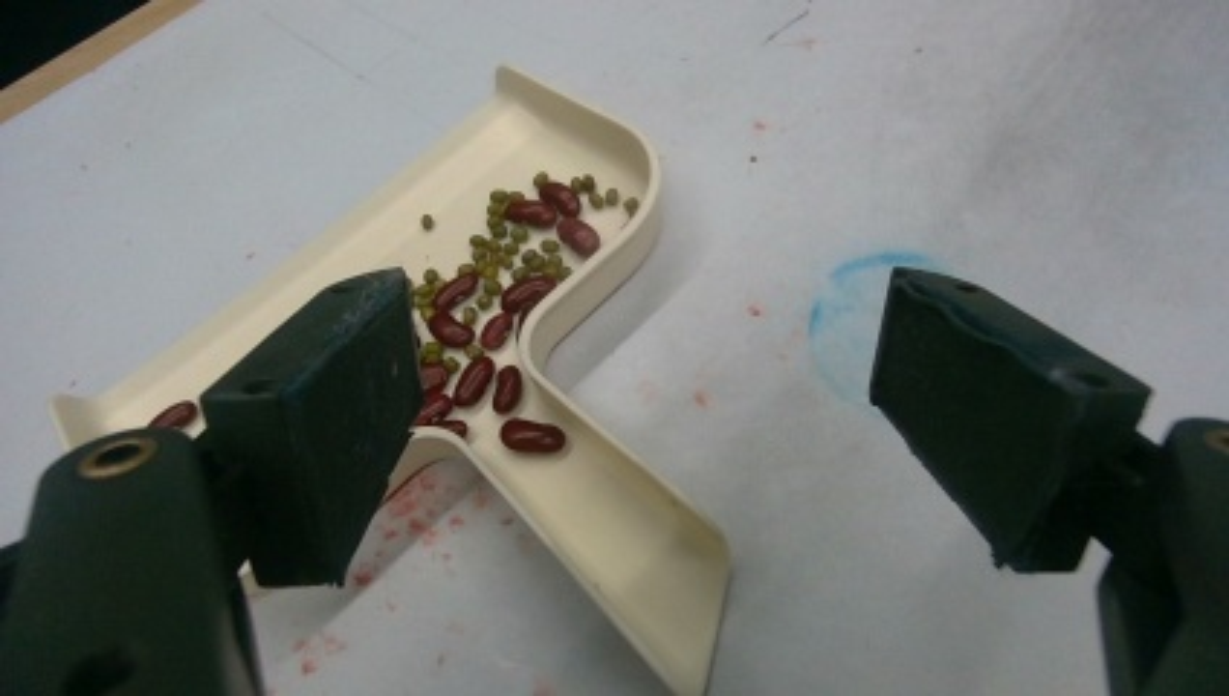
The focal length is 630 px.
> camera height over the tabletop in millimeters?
144 millimeters
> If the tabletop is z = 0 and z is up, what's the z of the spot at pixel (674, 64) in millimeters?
0 millimeters
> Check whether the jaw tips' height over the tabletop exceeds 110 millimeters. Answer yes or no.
no
